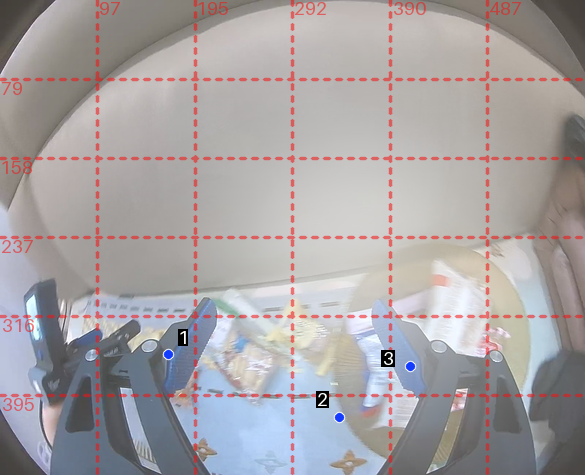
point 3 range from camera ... 0.065 m
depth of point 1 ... 0.063 m
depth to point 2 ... 0.220 m
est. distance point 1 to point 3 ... 0.086 m
